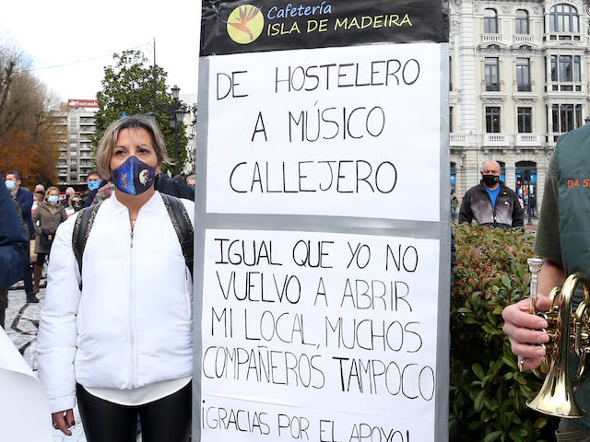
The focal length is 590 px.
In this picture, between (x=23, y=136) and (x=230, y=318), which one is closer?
(x=230, y=318)

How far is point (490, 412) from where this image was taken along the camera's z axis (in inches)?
131

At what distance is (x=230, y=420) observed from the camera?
85.8 inches

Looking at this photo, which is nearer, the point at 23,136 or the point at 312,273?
the point at 312,273

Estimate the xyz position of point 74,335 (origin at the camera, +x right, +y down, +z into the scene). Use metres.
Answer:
(-0.92, 0.48, 2.55)

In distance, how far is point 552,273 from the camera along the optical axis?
1925 millimetres

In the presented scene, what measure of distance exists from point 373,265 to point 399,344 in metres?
0.27

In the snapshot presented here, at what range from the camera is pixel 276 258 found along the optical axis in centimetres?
209

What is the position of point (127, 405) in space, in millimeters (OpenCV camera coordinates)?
(-672, 744, 2464)

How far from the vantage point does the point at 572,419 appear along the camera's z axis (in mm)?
1570

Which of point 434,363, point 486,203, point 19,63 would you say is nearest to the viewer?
point 434,363

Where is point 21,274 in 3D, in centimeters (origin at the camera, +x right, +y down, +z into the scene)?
(-112, 22, 249)

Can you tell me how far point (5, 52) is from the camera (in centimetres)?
3557

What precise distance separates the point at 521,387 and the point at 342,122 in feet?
5.96

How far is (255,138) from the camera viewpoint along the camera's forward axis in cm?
212

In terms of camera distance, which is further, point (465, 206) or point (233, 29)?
point (465, 206)

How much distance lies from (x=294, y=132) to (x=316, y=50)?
11.6 inches

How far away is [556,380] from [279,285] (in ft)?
3.09

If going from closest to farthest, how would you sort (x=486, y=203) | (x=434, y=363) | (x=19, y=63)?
(x=434, y=363) < (x=486, y=203) < (x=19, y=63)

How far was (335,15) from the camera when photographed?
1978 millimetres

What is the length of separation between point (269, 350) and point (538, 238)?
1.00 metres

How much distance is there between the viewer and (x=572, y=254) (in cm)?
164

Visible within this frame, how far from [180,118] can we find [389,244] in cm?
2116
